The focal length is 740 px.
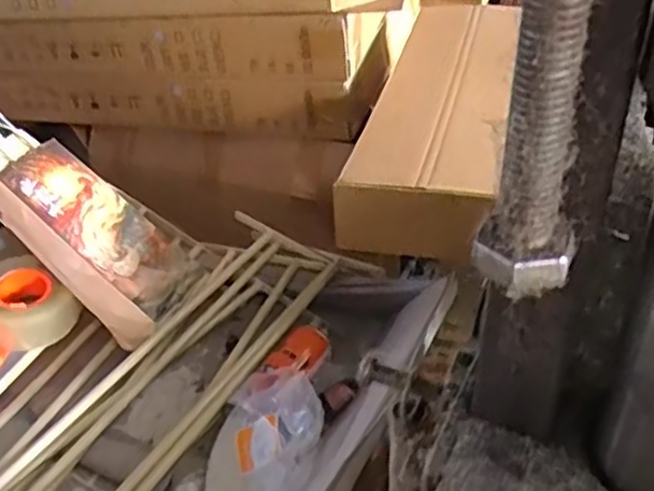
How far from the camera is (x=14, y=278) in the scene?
3.353 ft

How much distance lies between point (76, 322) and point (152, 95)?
0.540 metres

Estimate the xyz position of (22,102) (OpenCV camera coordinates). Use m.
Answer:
(-0.603, -0.282, 1.434)

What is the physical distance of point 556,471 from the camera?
141 millimetres

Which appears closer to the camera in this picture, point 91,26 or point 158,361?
point 158,361

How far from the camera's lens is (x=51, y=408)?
39.40 inches

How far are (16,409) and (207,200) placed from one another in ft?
2.189

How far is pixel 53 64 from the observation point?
4.569 ft

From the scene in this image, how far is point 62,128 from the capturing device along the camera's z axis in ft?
4.976

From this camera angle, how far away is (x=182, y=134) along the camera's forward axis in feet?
4.758

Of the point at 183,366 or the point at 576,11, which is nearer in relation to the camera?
the point at 576,11

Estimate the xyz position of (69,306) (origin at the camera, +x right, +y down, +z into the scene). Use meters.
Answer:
(-0.356, 0.084, 1.004)

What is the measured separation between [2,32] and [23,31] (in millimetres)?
43

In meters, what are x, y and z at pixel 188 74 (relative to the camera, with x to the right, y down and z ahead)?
(-0.252, -0.311, 1.333)

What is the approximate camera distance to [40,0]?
129.8cm

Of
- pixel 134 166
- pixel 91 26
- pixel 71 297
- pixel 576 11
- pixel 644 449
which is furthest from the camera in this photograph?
pixel 134 166

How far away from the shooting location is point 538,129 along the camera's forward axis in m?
0.097

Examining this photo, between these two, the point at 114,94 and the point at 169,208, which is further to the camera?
the point at 169,208

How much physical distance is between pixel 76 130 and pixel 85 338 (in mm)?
635

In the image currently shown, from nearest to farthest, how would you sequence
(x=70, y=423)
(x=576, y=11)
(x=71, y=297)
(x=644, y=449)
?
(x=576, y=11)
(x=644, y=449)
(x=70, y=423)
(x=71, y=297)

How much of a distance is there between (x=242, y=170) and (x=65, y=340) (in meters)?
0.565

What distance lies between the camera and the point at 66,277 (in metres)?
0.961

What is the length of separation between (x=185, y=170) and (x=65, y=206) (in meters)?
0.557
